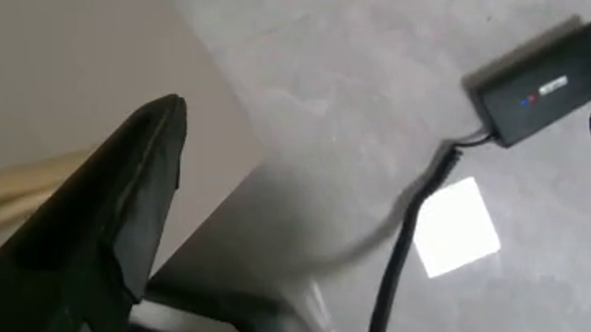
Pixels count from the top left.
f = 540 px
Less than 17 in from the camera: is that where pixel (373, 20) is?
no
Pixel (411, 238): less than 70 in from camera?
yes
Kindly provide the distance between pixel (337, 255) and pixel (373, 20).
about 13.7 in
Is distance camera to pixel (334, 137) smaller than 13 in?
no
